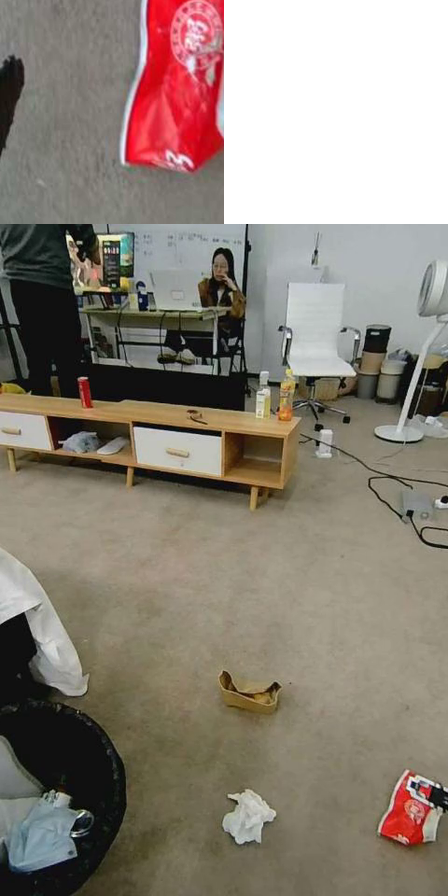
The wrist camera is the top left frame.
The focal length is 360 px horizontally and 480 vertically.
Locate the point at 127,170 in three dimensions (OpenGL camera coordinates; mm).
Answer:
(13, -33, -279)

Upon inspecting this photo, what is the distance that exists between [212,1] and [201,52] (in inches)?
1.23

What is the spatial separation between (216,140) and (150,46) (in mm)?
74

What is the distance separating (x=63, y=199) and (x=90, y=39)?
0.10 m

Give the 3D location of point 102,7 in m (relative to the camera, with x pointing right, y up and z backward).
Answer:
(-0.007, 0.065, -0.289)

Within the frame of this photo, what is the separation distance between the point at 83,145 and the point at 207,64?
10.7 cm

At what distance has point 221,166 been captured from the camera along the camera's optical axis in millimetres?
259

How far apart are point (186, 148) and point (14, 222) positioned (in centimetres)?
14.4

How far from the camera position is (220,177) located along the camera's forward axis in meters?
0.26

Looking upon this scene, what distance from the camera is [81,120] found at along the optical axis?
28.8 cm

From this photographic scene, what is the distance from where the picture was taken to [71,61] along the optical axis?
0.962 ft

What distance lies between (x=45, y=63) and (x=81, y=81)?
0.03m

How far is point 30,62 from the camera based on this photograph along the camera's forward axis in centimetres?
30.2

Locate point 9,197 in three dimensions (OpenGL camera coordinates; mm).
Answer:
(-81, -51, -299)

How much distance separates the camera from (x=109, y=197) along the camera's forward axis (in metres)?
0.28

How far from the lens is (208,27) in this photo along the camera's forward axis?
260 mm

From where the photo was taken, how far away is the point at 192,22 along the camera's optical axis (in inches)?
10.40

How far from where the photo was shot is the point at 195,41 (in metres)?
0.26
